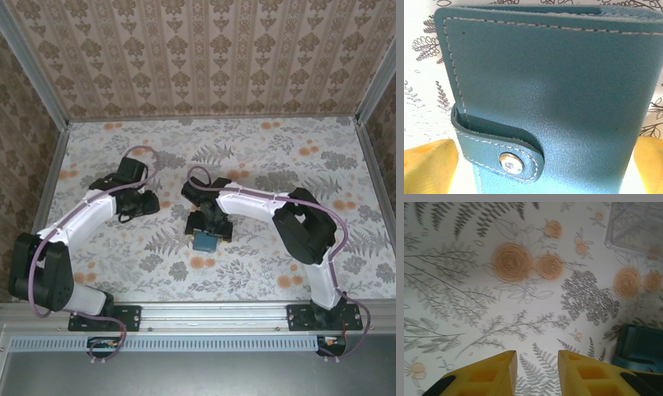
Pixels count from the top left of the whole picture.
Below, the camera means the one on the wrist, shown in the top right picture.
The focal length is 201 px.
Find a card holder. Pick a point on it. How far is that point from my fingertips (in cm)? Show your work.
Where the fingertips would meet: at (546, 147), depth ≈ 9.3 cm
Card holder: at (552, 81), depth ≈ 6.1 cm
Forward = object depth - fingertip depth = 6.1 - 9.3 = -3.2 cm
Right of the fingertips ≈ 0.1 cm
Down from the fingertips ≈ -3.3 cm
Total distance = sqrt(forward^2 + right^2 + down^2) = sqrt((-3.2)^2 + 0.1^2 + (-3.3)^2) = 4.6 cm
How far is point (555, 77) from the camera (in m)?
0.06
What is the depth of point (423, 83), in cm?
9.9
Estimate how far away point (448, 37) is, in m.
0.07
